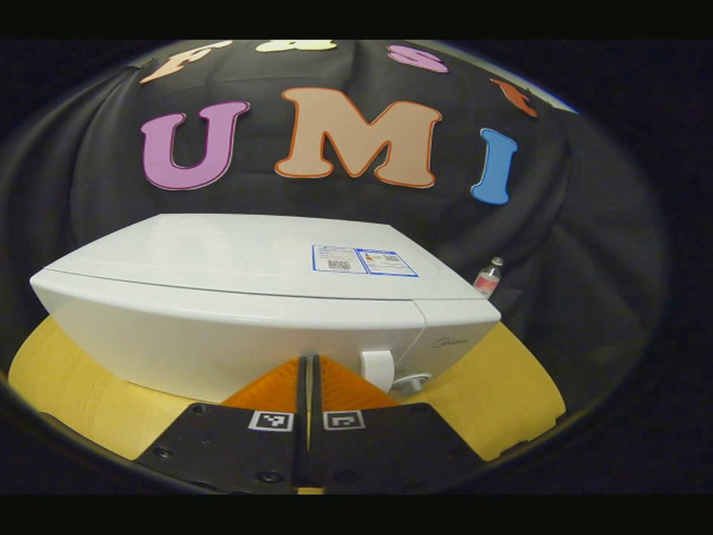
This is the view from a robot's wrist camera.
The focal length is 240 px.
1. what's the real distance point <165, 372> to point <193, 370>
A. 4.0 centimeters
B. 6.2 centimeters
A
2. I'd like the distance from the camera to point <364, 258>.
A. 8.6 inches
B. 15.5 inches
A
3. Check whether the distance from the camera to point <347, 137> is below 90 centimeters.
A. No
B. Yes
B
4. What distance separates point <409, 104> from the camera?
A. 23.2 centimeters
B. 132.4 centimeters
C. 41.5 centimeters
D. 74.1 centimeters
C
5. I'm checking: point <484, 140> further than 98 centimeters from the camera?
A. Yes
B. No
B
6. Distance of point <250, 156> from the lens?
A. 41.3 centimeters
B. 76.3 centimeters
A
